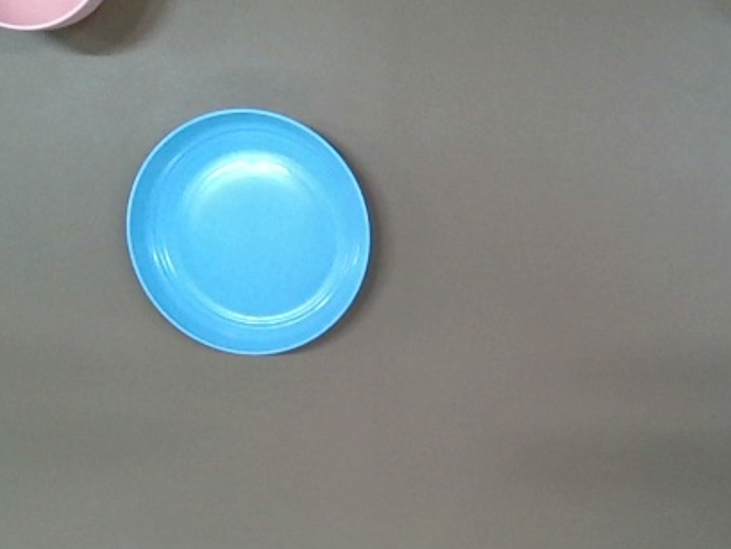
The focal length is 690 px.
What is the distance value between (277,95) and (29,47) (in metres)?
0.205

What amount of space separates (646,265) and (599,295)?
0.151 ft

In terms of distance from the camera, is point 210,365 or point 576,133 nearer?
point 576,133

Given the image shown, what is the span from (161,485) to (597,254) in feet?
1.448

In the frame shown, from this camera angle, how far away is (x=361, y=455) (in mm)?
614

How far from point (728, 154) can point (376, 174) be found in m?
0.288

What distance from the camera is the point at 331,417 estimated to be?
0.613m

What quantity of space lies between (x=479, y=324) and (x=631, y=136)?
19.8 centimetres

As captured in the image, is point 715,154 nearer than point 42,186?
Yes

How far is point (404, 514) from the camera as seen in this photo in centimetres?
61.7

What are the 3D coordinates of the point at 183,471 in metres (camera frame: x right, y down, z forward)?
(-0.165, 0.180, 0.637)

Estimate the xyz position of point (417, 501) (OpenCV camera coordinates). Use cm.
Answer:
(4.7, 20.6, 61.4)

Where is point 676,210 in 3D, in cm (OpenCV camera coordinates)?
(25.7, -5.4, 55.3)

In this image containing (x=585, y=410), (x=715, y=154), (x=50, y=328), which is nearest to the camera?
(x=715, y=154)

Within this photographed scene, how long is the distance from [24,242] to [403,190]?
12.93 inches

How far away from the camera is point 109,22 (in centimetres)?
59.2

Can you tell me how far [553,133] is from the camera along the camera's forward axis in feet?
1.832

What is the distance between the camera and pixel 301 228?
0.588 metres

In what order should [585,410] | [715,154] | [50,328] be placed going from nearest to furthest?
[715,154], [585,410], [50,328]

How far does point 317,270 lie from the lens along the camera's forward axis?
1.935ft

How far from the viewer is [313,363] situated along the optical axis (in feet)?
1.996

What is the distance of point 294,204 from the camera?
1.924 feet
